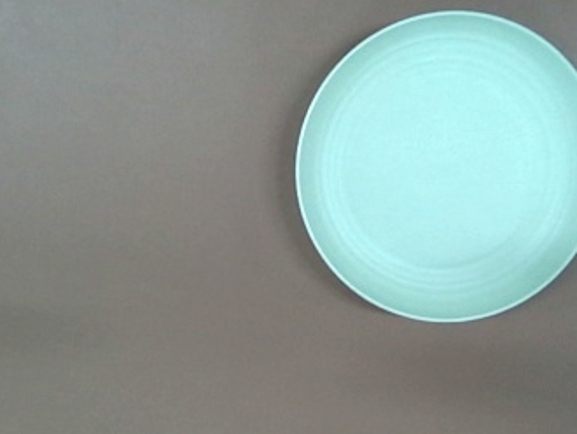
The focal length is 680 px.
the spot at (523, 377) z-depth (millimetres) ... 525
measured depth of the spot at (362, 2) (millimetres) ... 500
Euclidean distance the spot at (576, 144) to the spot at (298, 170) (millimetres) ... 206
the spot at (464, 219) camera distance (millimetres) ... 510
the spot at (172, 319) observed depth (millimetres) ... 540
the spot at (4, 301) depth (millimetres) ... 546
